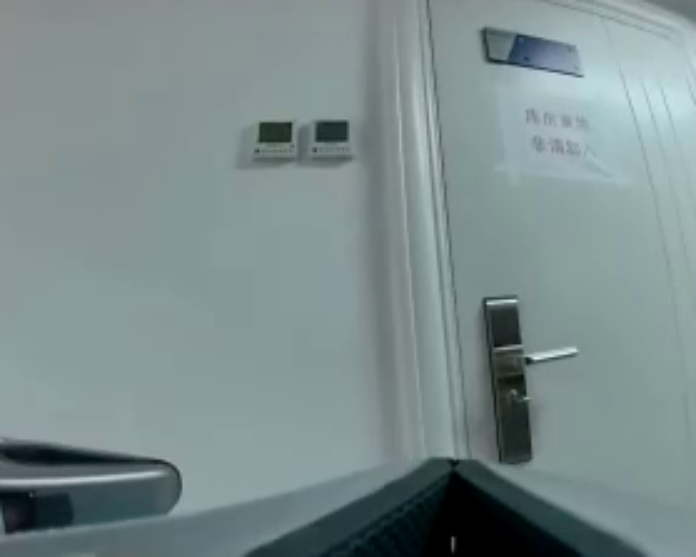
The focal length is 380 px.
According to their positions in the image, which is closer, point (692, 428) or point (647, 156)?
point (692, 428)

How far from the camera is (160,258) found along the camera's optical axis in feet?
2.271

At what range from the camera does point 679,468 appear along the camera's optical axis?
598 mm

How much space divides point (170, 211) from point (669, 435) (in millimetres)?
1152

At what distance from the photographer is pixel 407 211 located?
0.697m

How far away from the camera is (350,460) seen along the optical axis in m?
0.631

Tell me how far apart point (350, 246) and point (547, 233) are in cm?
40.6

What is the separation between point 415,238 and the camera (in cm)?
68.9

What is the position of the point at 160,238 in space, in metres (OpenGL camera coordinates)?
(-0.346, 0.070, -0.698)

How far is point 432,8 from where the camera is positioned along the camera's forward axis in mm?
796

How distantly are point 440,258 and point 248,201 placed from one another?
37.2cm

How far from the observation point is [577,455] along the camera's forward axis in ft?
2.044

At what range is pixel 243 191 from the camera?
0.712 metres

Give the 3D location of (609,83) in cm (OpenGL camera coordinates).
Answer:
(66.3, 52.9, -76.3)

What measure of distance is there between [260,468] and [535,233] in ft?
2.242

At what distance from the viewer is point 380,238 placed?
27.28 inches

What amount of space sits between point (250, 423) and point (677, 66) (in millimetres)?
1481

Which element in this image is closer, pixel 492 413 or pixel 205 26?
pixel 492 413

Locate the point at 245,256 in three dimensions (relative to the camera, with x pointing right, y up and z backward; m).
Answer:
(-0.183, 0.039, -0.691)

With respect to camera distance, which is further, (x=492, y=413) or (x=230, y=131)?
(x=230, y=131)

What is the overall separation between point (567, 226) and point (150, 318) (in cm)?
83.3
